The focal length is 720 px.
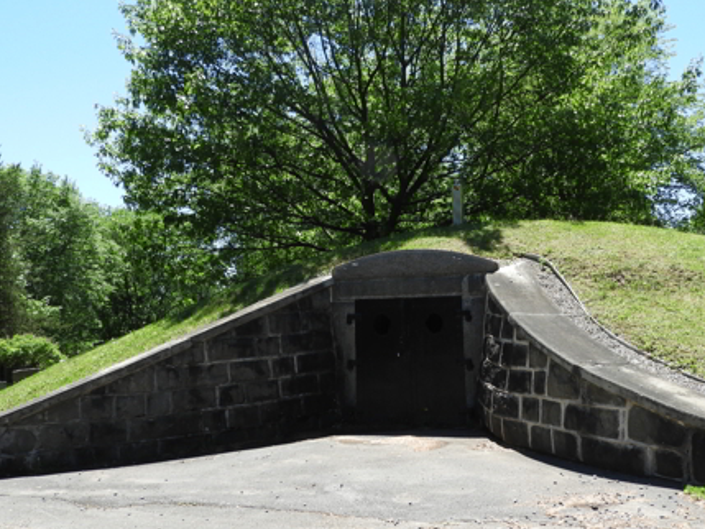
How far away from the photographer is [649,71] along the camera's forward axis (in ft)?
90.1

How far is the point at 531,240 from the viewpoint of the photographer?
1234cm

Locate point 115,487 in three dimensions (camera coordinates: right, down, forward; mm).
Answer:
(-2550, 2407, 7871)

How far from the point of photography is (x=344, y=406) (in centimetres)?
1130

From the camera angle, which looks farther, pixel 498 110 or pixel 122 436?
pixel 498 110

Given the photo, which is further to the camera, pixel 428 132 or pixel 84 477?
pixel 428 132

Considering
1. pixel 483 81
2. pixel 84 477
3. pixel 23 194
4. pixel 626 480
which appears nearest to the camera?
pixel 626 480

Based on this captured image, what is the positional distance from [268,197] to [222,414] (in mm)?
9711

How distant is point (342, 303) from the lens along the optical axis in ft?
37.5

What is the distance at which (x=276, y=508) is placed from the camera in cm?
636

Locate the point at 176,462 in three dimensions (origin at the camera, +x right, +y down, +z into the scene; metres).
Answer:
(-2.24, 2.54, 9.29)

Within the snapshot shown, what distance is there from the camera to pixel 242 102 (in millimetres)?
17693

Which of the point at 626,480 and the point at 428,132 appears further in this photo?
the point at 428,132

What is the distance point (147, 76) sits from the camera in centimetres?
1880

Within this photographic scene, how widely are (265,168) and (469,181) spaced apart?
5.53 m

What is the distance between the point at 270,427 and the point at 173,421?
1.47 meters

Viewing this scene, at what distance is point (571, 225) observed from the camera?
13.5 meters

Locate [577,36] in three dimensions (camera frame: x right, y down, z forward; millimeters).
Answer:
(5516, -5572, 17535)

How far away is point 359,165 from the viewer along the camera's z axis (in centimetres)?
1883

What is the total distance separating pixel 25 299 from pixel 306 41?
80.9ft

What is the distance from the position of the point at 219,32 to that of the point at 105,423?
37.3 ft

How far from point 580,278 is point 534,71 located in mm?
8978

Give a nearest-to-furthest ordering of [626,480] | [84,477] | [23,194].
[626,480], [84,477], [23,194]
